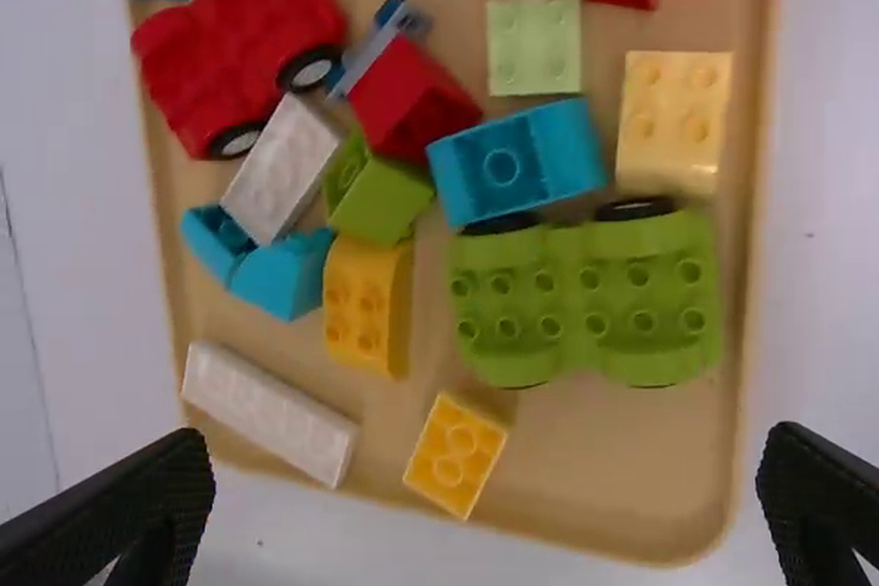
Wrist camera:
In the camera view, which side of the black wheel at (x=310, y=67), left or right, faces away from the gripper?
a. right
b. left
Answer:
b
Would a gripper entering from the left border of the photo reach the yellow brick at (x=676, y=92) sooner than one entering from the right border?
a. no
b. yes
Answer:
a
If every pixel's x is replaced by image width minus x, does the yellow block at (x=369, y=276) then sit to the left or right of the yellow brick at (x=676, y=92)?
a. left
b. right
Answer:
b
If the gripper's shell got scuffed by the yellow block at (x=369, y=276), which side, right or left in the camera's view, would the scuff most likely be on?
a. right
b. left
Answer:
b
